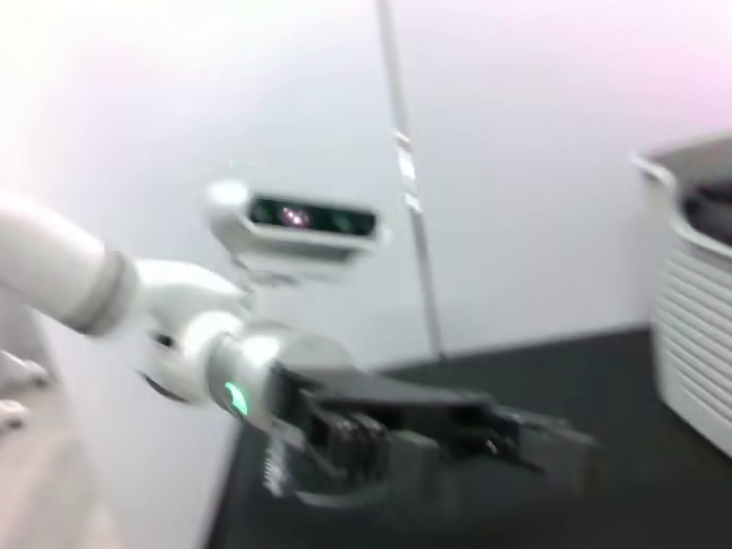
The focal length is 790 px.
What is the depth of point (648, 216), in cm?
56.8
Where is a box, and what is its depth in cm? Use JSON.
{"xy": [692, 289], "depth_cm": 53.3}
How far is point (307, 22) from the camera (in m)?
0.680
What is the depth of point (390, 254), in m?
0.745
